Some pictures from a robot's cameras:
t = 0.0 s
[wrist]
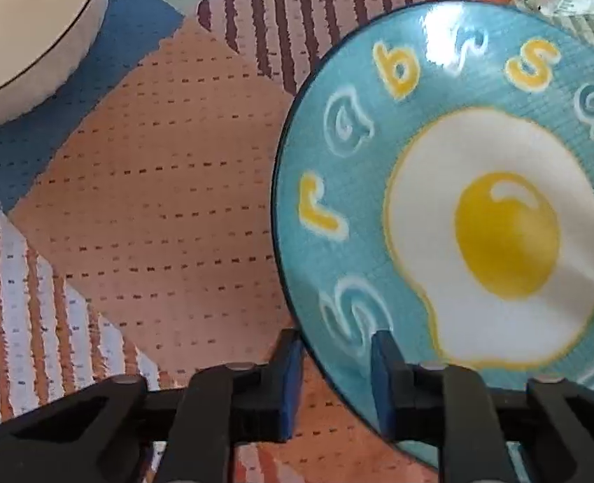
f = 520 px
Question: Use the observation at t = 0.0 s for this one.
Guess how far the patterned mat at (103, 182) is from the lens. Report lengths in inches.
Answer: about 8.0 inches

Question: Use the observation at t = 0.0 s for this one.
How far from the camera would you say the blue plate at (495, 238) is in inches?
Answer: about 8.1 inches

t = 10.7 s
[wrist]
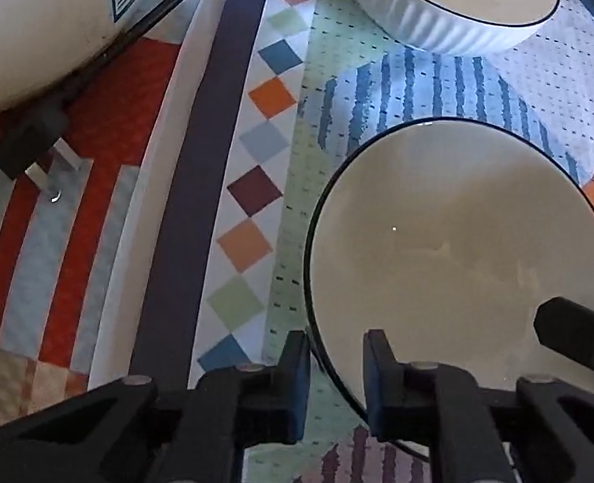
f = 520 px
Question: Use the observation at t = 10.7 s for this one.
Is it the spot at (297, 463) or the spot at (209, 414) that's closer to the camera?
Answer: the spot at (209, 414)

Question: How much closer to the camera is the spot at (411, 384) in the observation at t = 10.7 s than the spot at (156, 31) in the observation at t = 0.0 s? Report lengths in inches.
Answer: 4.8 inches

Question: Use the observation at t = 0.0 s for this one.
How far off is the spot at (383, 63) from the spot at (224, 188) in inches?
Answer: about 3.2 inches

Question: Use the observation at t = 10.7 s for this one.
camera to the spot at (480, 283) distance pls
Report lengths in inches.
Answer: about 7.4 inches

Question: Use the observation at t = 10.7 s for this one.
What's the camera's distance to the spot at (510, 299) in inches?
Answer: about 7.2 inches

